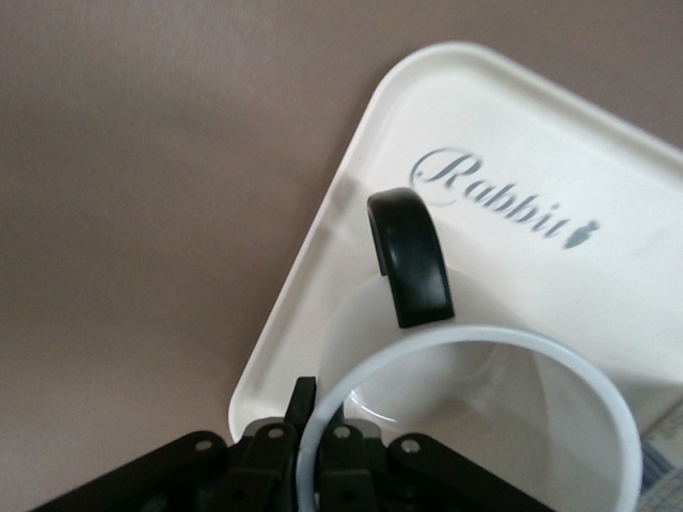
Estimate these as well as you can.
In camera coordinates, the black handle at (411, 257) has a depth of 4.6 inches.
Of the spot at (580, 206) and the spot at (587, 485), the one farther from the camera is the spot at (580, 206).
In this image, the depth of the spot at (32, 127) is roughly 7.4 inches.
Looking through the camera, the spot at (153, 409) is about 8.6 inches away.
